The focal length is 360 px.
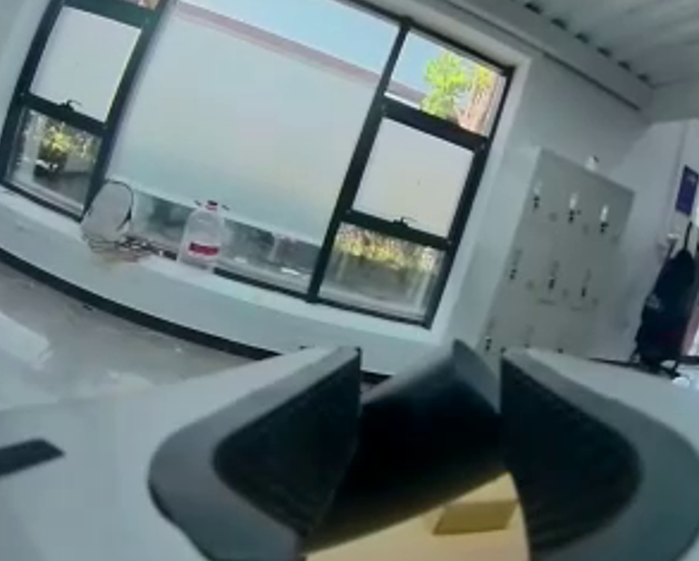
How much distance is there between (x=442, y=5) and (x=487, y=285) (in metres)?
1.879

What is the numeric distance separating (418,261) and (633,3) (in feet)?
7.726

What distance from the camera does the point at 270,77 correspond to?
2.216m

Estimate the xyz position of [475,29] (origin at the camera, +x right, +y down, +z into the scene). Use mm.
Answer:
(812, -1668, 1905)

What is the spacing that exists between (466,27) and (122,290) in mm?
2844

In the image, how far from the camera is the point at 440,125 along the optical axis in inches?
94.30

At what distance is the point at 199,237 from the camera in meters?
2.347

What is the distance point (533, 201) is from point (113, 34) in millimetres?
3070

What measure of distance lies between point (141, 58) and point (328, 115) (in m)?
1.374

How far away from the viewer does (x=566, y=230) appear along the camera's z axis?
1943mm

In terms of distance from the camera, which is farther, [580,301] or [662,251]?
[662,251]

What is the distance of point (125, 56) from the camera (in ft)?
6.807

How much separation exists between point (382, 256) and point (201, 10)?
222.1 cm

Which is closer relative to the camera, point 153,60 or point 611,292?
point 153,60

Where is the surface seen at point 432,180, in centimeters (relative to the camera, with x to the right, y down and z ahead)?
(61.2, -73.1, 254.6)

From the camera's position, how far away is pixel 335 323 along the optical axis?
2.475 metres

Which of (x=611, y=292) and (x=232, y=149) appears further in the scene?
(x=611, y=292)

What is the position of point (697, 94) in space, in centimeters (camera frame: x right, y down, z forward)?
(253.5, -120.6, 159.5)

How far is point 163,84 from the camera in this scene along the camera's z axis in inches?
85.70

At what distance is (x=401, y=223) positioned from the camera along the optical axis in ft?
8.628

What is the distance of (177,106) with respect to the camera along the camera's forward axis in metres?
2.231
